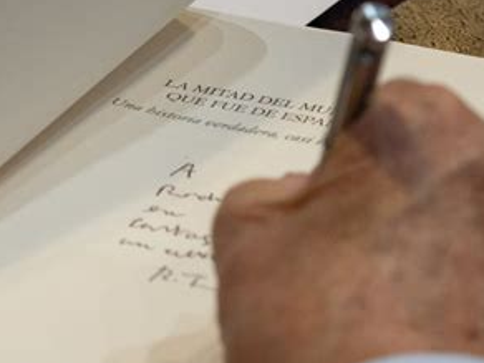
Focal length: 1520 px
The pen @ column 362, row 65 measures 0.4 in across.
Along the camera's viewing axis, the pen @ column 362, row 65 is 19.1 in out.
